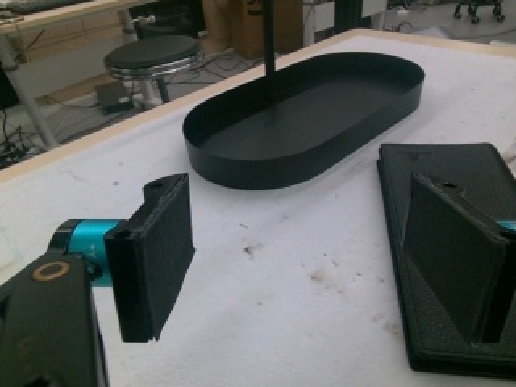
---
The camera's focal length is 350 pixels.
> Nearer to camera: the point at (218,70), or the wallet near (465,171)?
The wallet near (465,171) sits closer.
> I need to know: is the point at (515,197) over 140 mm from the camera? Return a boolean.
True
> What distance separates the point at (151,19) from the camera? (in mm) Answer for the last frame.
That's 1843 mm.
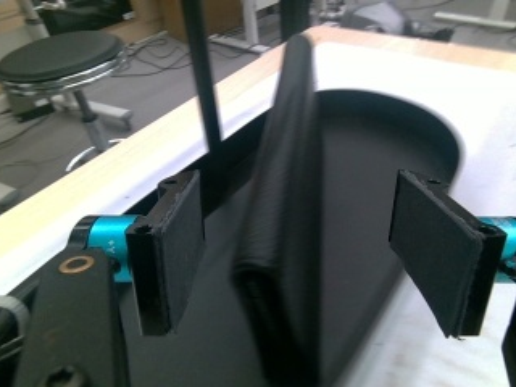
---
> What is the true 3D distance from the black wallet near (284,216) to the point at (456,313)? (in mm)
Around 60 mm.
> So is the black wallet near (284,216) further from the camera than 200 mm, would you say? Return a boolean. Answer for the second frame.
False
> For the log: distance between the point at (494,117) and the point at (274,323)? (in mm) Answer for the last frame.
Best guess: 310 mm.
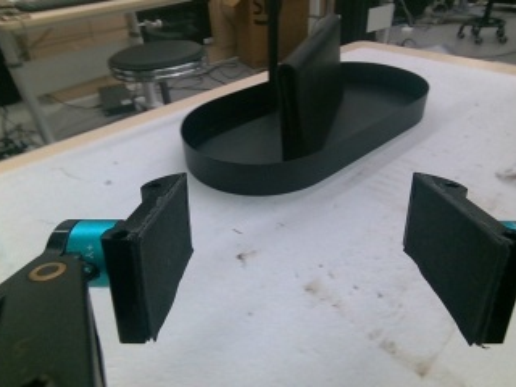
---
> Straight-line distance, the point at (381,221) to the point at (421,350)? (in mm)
Best guess: 98 mm.
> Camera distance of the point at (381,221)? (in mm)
It's about 251 mm away.
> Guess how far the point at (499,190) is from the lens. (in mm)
271 mm, roughly.
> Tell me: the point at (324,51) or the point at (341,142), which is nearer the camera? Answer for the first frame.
The point at (341,142) is in front.
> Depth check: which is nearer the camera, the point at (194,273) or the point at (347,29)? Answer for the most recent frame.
I'd say the point at (194,273).
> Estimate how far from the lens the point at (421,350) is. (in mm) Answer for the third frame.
173 mm, roughly.
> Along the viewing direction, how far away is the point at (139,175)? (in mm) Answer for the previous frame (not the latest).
Looks like 319 mm.
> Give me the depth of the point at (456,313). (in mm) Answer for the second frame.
I'd estimate 75 mm.
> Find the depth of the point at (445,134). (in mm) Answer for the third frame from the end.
Looks like 334 mm.
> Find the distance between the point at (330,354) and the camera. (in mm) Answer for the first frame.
Depth: 179 mm.
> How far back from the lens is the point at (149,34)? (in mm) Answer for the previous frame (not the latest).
Approximately 2486 mm.
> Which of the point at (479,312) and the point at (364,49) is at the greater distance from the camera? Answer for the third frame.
The point at (364,49).
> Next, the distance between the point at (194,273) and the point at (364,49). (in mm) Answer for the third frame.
They're about 562 mm apart.
